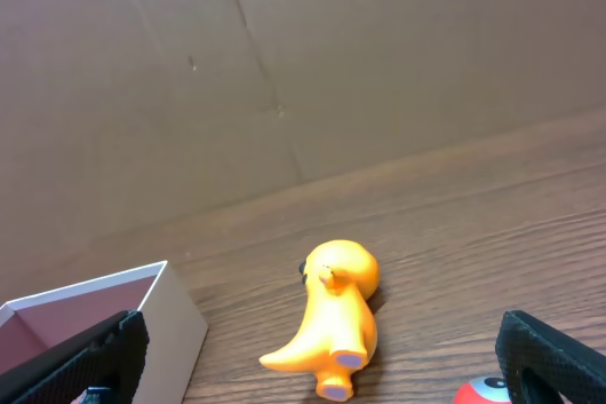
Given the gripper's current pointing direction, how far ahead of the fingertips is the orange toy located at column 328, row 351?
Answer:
approximately 11.7 centimetres
